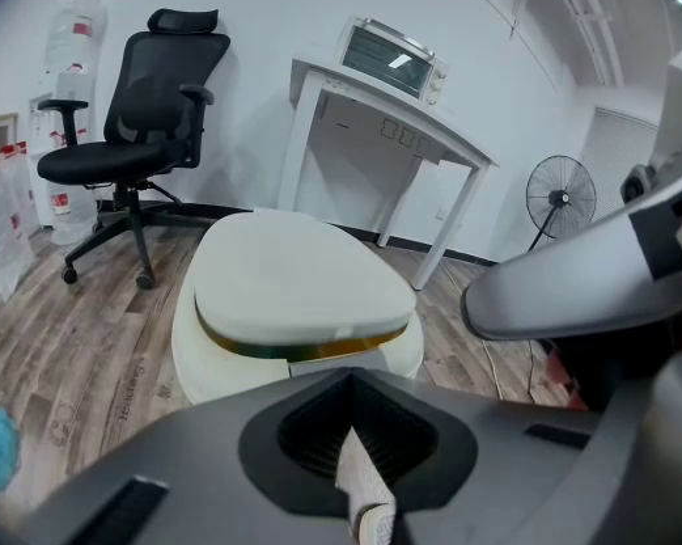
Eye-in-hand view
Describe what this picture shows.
A wide-angle view from a gripper shows a cream-coloured object with a rounded lid on a wood-patterned floor, with a black office chair, a white table holding a toaster oven, and a standing fan behind it.
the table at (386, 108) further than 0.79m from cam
nope
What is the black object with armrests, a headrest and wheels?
An office chair
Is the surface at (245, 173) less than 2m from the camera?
yep
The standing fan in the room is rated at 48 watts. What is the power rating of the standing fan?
The standing fan is rated at 48 watts.
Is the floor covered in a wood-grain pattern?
Yes, it is
